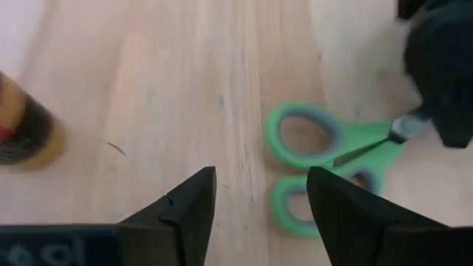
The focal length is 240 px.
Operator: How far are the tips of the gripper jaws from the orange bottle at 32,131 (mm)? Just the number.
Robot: 105
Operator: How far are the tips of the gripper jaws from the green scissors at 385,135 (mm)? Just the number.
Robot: 91
